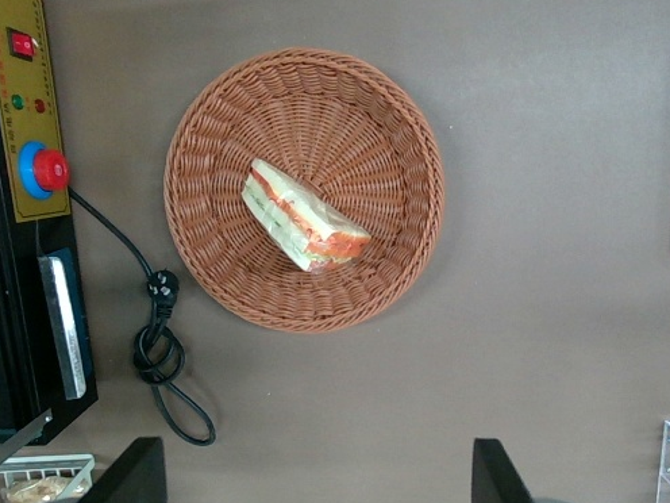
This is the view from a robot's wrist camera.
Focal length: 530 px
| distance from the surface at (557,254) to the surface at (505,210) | 8.2cm. |
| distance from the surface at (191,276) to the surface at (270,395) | 17.6cm. |
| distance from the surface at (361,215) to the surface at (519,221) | 18.4cm. |
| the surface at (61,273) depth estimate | 53.3cm. |
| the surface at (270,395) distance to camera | 65.1cm. |
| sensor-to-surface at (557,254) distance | 60.2cm. |
